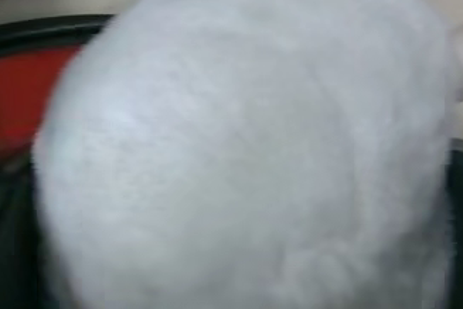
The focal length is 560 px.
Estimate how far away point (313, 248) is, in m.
0.073
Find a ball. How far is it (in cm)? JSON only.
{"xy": [258, 169], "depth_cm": 7.1}
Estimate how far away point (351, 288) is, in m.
0.075
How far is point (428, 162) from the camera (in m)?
0.080
